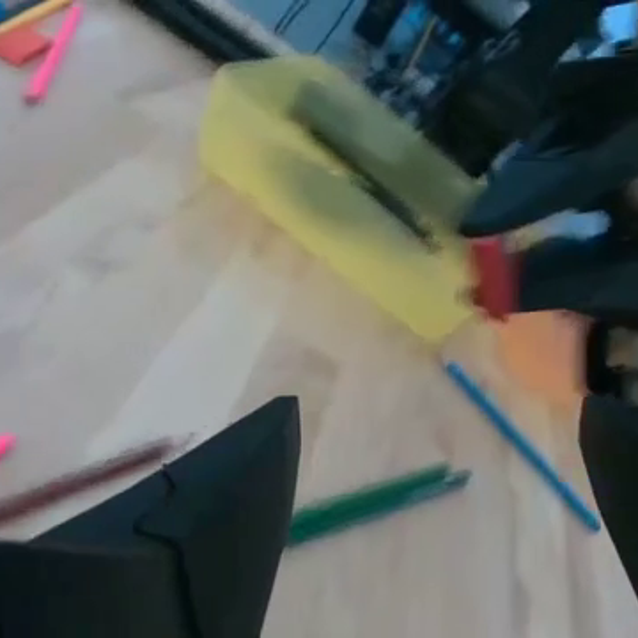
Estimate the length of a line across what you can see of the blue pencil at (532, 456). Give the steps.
True size ≈ 16.0 cm
Edge pixels: (448, 363), (598, 529)
Size in the image = √((598 - 448)² + (529 - 363)²) = 224 px
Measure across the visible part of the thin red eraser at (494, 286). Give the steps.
True size ≈ 2.2 cm
Edge pixels: (491, 237), (497, 317)
Size in the image = √((497 - 491)² + (317 - 237)²) = 80 px
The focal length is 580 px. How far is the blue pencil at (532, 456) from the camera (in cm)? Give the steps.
Distance = focal length × true size / size in the image = 580 × 16.0 / 224 = 41.4 cm
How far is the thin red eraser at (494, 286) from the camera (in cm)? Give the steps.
Distance = focal length × true size / size in the image = 580 × 2.2 / 80 = 15.9 cm
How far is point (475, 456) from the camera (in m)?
0.39
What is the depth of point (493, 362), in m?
0.48
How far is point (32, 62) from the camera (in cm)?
38.9
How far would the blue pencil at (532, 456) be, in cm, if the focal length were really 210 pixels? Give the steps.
Distance = focal length × true size / size in the image = 210 × 16.0 / 224 = 15.0 cm
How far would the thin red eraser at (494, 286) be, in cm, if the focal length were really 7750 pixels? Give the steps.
Distance = focal length × true size / size in the image = 7750 × 2.2 / 80 = 213.1 cm
